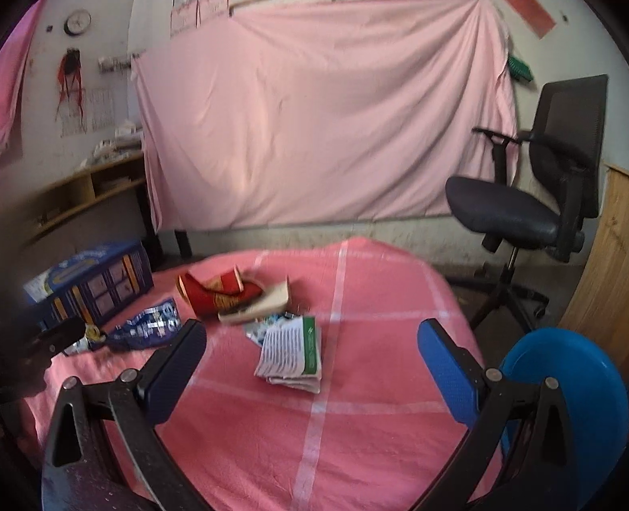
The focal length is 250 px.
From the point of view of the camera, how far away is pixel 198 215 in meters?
1.22

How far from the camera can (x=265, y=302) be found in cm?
23.6

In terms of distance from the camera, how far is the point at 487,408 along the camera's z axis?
48mm

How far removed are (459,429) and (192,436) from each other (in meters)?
0.17

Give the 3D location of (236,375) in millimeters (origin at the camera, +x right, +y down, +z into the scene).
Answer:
(-59, 92, 166)

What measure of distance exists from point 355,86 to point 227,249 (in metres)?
1.10

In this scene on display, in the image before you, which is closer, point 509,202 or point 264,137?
point 509,202

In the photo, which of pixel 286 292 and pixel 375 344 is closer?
pixel 375 344

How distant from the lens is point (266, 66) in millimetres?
854

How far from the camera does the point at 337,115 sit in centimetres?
92.6

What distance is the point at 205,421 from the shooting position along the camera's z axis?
0.413 feet

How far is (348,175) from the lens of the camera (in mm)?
1034

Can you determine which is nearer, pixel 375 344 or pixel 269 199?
pixel 375 344

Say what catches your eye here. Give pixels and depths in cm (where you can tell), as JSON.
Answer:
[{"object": "blue bin", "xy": [570, 393]}, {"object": "pink sheet", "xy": [313, 116], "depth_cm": 94.4}, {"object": "black office chair", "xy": [533, 196]}, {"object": "folded leaflet", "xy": [293, 353], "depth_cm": 17.3}]

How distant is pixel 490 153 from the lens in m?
0.82

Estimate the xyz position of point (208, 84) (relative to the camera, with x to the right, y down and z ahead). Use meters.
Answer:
(-0.508, -0.830, 0.902)

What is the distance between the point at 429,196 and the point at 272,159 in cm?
73.0

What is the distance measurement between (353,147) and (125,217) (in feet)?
4.53
